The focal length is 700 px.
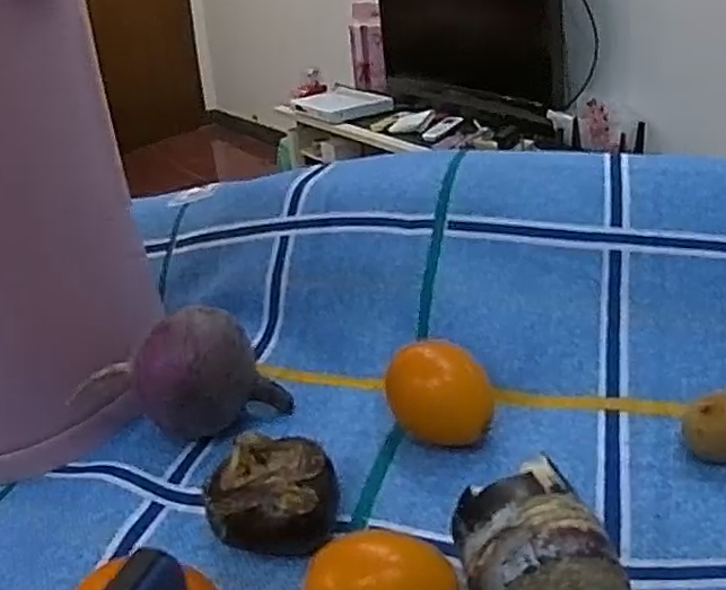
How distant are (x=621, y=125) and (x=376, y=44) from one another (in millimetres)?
1056

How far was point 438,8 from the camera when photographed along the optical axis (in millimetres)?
1885

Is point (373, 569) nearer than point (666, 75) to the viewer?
Yes

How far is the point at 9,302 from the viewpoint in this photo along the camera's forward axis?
0.783 feet

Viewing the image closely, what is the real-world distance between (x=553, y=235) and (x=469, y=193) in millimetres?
47

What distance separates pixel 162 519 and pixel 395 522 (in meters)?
0.084

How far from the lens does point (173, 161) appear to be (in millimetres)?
3868

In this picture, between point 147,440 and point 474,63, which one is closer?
point 147,440

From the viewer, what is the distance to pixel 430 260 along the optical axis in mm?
305

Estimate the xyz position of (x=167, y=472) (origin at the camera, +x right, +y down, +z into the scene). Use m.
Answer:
(-0.076, 0.065, 0.249)

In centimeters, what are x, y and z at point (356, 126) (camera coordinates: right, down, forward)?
(-3.0, -51.5, 208.2)

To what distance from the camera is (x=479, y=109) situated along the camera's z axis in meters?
1.853

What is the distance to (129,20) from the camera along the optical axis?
3954 mm

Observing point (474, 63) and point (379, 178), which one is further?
point (474, 63)

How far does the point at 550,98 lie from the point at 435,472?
5.188 feet

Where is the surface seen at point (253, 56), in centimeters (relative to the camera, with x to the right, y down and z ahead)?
(-62.3, -129.5, 359.0)

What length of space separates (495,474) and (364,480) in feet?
0.147

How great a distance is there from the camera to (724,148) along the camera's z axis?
1392mm

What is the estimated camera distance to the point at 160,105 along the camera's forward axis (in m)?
4.248

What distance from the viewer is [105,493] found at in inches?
9.35

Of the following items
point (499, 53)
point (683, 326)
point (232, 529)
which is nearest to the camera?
point (232, 529)

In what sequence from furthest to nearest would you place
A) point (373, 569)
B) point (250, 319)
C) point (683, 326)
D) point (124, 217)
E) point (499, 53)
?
point (499, 53) > point (250, 319) > point (124, 217) > point (683, 326) > point (373, 569)

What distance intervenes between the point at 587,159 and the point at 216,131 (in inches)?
167.74
